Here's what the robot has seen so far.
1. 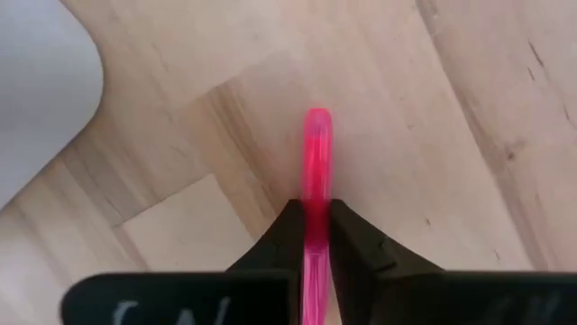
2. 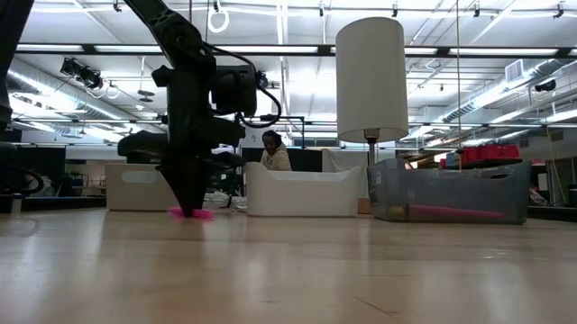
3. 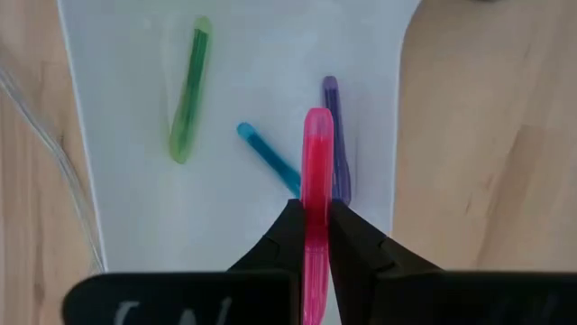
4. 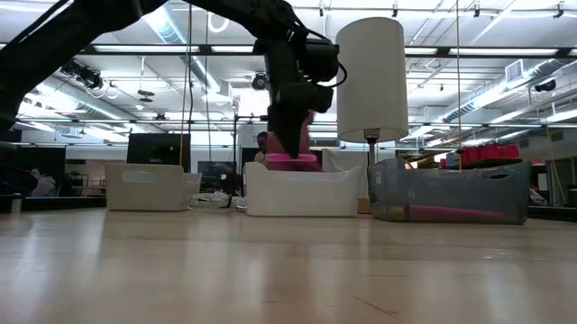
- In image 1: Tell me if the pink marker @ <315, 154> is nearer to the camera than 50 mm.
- No
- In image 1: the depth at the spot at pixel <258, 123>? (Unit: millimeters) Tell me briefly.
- About 99 mm.
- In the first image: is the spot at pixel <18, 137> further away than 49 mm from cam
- Yes
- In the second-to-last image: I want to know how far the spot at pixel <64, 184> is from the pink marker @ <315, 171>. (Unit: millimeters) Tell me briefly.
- About 190 mm, straight-line.
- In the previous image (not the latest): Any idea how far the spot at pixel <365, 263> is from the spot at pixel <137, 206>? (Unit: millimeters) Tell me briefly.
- I'd say 184 mm.
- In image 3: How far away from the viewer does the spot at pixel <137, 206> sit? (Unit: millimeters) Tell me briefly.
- Roughly 200 mm from the viewpoint.
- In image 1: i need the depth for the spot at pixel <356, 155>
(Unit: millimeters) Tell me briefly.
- Roughly 103 mm from the viewpoint.
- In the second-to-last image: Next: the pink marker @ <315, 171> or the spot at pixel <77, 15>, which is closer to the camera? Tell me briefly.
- The pink marker @ <315, 171> is nearer the lens.
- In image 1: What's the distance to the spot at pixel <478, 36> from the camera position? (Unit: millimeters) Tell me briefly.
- Close to 96 mm.
